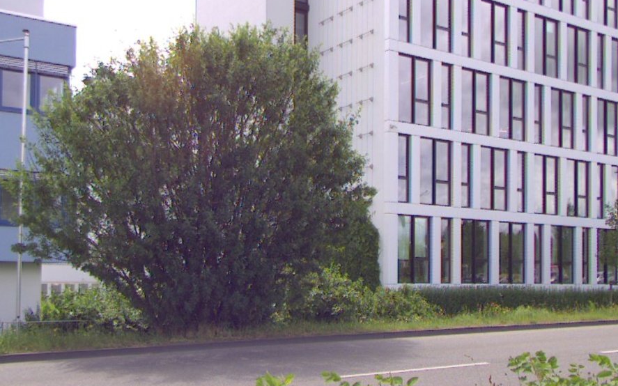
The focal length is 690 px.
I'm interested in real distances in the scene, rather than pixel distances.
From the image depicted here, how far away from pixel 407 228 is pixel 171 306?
67.3 ft

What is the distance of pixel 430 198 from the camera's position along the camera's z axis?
33.0 m

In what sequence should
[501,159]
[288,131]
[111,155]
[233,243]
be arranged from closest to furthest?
[111,155] < [233,243] < [288,131] < [501,159]

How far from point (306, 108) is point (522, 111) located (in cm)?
2560

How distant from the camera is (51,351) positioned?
1034cm

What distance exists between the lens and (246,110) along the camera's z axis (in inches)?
509

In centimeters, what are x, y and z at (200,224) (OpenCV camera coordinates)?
(-197, 54, 1224)

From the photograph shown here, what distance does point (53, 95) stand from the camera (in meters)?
11.6

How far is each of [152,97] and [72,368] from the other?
14.9 ft

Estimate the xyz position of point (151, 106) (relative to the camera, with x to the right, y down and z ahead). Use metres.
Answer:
(-2.65, -1.40, 11.46)

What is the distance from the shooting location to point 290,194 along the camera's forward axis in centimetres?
1376

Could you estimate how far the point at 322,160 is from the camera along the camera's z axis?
49.9ft

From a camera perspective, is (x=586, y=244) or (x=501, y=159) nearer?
(x=501, y=159)

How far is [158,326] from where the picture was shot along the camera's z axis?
13.5 meters

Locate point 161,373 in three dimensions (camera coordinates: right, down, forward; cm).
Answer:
(-194, 229, 877)

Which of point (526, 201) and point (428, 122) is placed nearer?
point (428, 122)

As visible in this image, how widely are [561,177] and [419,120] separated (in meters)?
10.7

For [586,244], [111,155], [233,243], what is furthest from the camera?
[586,244]

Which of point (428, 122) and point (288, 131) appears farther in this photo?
point (428, 122)

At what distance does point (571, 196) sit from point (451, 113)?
32.9 ft

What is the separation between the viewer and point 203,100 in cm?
1207

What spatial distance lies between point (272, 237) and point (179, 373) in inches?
217

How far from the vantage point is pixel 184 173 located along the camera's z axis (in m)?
14.3
